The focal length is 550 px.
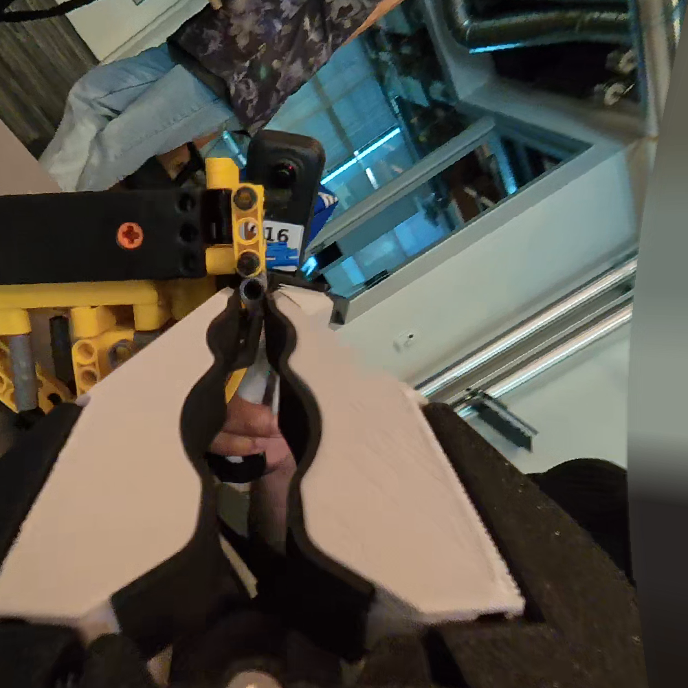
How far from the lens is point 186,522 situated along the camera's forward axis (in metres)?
0.071

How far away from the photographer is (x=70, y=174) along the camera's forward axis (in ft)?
5.298

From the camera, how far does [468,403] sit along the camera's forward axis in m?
2.863

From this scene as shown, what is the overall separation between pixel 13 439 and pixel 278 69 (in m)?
1.683

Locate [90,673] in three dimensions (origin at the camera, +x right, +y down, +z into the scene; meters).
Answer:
(-0.027, 0.034, 0.053)

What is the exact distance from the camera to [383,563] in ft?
0.232

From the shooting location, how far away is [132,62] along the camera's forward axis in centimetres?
169.7

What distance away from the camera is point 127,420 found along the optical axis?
86 millimetres

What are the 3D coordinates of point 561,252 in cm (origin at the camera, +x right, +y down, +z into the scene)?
(111.8, -48.8, 324.2)

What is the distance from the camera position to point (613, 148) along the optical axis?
308.5cm

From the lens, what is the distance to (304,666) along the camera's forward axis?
29.6 cm

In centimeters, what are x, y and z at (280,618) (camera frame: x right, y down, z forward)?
(-4.2, 16.4, 32.5)

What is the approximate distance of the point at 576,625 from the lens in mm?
67
